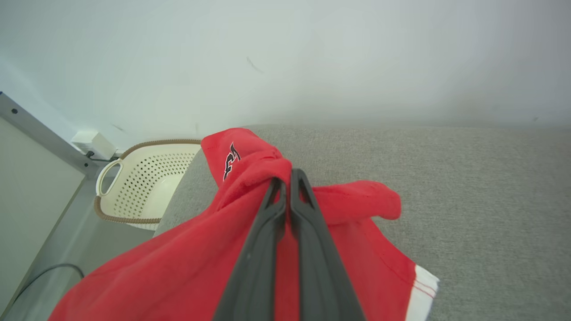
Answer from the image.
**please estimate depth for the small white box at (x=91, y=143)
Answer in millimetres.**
roughly 586 millimetres

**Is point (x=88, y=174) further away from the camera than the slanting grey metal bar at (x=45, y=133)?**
yes

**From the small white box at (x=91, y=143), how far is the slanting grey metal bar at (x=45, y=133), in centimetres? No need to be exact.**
roughly 10 centimetres

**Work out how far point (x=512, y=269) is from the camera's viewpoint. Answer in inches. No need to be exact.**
roughly 6 inches

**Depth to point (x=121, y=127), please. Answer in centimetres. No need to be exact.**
roughly 56 centimetres

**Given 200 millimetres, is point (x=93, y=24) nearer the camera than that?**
no

